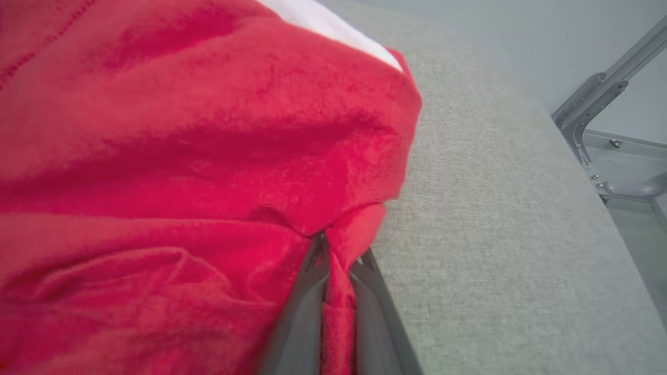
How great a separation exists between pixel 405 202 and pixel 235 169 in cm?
7.5

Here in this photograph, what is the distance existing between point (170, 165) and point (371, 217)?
0.072m

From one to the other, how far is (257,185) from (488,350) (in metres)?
0.105

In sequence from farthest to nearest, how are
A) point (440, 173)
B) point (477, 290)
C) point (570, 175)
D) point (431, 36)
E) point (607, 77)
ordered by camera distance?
point (607, 77) → point (431, 36) → point (570, 175) → point (440, 173) → point (477, 290)

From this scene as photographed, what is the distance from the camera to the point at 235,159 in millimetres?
92

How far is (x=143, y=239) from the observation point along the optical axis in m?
0.082

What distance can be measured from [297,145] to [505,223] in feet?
0.354

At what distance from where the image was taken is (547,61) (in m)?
0.578

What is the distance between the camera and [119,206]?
0.277 feet

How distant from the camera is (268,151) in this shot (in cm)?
9.2

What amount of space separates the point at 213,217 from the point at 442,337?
94 mm

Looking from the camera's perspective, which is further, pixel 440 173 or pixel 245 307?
pixel 440 173

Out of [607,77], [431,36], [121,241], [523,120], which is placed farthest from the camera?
[607,77]

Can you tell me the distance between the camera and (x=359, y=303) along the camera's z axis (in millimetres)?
68

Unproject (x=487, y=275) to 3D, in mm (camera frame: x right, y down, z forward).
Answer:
(66, 29, 108)

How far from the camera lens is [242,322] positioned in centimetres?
7.7

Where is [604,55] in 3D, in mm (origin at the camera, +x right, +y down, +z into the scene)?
(628, -352, 553)

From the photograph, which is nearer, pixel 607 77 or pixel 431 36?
pixel 431 36

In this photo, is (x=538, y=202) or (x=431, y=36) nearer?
(x=538, y=202)

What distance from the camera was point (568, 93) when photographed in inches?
25.03

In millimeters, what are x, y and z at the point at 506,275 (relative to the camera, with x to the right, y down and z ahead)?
(75, 29, 110)

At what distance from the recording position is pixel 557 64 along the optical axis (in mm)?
581
